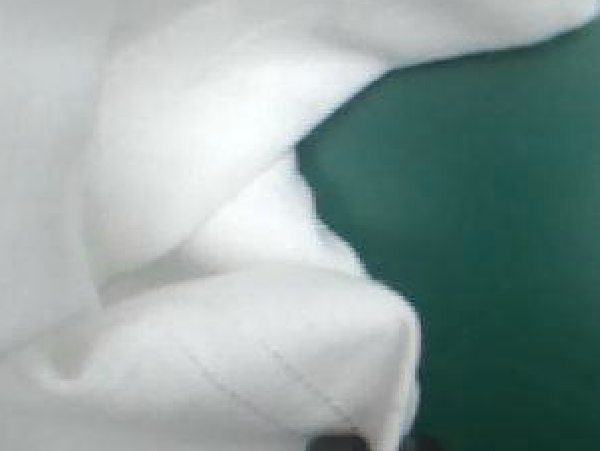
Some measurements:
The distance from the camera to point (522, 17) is 12.5 cm.
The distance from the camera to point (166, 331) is 12.7 cm.
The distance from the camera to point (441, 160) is 13.0 cm.
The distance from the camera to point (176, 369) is 12.6 cm.
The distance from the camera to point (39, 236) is 13.0 cm.
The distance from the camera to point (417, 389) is 13.3 cm.
